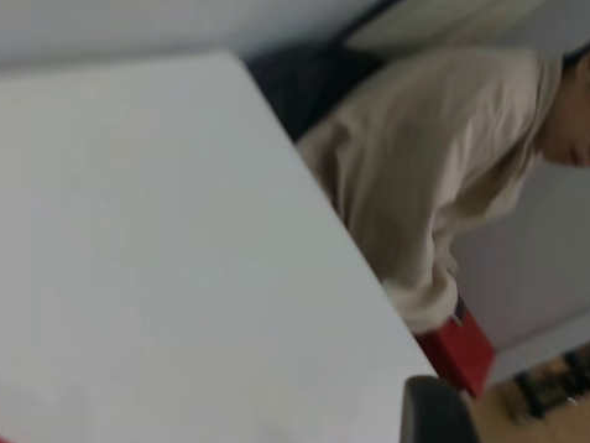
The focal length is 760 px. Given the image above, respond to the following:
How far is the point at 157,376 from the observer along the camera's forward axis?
50.5 centimetres

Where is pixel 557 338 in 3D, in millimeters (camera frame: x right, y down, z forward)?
(556, 249, 1623)

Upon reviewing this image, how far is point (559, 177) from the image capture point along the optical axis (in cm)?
155.3

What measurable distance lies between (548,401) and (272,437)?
244.7cm

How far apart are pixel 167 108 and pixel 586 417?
2.892 meters

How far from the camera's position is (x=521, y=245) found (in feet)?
5.355

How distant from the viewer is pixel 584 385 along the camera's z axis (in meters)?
2.878

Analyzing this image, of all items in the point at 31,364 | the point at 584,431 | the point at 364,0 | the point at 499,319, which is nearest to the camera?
the point at 31,364

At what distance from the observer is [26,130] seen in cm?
51.8

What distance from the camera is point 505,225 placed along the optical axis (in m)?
1.634

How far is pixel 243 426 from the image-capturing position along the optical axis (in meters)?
0.552

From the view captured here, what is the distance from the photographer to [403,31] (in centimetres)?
115.0

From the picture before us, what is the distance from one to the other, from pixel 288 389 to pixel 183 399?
0.130 meters

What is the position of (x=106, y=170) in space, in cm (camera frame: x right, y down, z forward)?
(-14.1, -3.9, 56.9)

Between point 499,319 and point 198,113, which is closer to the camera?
point 198,113

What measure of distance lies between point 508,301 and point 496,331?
77mm

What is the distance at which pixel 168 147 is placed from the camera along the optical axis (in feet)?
2.138

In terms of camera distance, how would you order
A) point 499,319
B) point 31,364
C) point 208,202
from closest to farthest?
1. point 31,364
2. point 208,202
3. point 499,319

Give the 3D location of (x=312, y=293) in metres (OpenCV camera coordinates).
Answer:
(0.017, 0.070, 0.730)

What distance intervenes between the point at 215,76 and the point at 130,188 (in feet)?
0.807

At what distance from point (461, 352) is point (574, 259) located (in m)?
0.299

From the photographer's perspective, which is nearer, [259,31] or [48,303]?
[48,303]

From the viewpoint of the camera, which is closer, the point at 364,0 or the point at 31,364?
the point at 31,364
